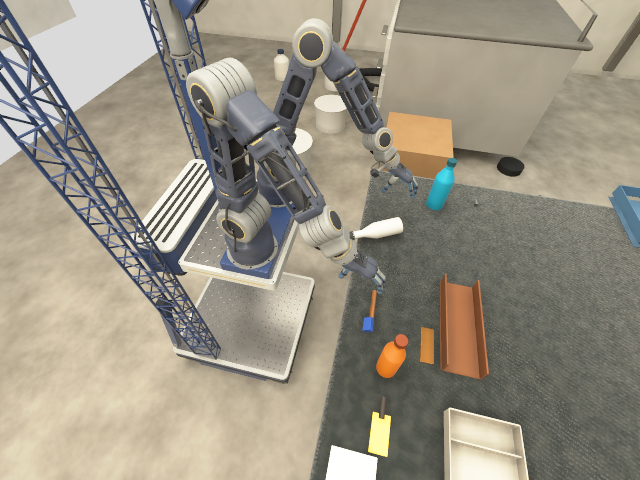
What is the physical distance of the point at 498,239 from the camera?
1.276m

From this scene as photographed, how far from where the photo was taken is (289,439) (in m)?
1.529

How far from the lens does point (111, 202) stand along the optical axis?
252.1 cm

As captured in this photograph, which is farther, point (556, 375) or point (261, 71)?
point (261, 71)

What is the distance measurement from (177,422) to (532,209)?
1952 mm

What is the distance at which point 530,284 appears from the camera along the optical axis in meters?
1.145

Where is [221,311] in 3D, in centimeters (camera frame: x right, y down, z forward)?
(-54.6, 39.6, 174.9)

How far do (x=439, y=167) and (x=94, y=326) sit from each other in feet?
7.974

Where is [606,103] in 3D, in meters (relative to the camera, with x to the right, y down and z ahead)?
(3.329, -1.586, 3.666)

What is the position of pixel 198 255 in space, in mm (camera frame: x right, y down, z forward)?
(-399, 51, 1036)

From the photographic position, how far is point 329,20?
171.16 inches

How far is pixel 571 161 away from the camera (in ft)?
9.706

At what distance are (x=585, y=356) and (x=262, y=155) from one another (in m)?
1.141

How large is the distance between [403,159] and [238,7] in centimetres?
394.5

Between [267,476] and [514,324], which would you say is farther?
[267,476]

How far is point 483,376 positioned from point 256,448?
1.145 metres

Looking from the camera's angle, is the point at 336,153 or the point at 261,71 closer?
the point at 336,153

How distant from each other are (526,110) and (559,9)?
0.894 metres

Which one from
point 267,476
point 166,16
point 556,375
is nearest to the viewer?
point 166,16

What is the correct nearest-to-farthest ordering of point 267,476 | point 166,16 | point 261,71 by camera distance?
point 166,16
point 267,476
point 261,71

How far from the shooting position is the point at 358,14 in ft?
12.462

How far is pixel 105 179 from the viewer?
0.755m

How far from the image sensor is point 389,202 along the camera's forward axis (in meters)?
1.400
